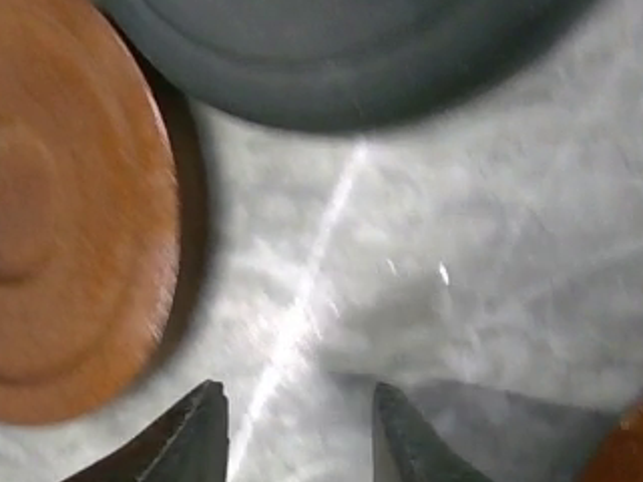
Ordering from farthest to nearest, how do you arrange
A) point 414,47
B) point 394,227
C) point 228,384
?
point 228,384 → point 394,227 → point 414,47

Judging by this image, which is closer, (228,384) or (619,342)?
(619,342)

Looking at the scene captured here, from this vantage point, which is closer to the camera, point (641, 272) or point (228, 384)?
point (641, 272)

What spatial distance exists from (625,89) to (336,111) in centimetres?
4.9

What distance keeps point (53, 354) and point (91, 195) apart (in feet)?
0.13

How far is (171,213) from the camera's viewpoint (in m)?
0.17

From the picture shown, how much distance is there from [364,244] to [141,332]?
5.3 centimetres

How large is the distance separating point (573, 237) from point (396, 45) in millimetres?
46

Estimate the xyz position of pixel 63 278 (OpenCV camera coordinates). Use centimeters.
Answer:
(-5.9, 0.9, 18.3)

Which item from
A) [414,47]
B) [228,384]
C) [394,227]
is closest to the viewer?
[414,47]

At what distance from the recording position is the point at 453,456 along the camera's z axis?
0.10 m

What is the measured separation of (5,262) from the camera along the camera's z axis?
0.629ft

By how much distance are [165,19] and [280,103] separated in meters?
0.03

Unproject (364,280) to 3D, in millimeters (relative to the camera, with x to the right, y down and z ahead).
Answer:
(9, 8, 159)

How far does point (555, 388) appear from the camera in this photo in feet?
0.47

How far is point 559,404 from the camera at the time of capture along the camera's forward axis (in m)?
0.14

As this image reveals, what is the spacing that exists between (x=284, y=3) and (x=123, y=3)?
36mm

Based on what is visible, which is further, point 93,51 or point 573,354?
point 93,51

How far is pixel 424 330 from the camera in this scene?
0.15 meters

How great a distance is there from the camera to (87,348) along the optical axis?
180mm

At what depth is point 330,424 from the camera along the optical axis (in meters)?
0.17

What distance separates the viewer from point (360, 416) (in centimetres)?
16.2

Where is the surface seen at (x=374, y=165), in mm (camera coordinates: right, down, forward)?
(10, -14, 155)
